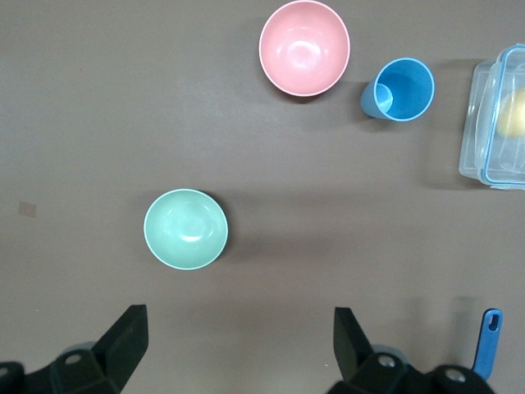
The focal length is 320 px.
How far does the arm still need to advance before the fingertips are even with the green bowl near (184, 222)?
0.391m

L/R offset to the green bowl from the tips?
0.124m left

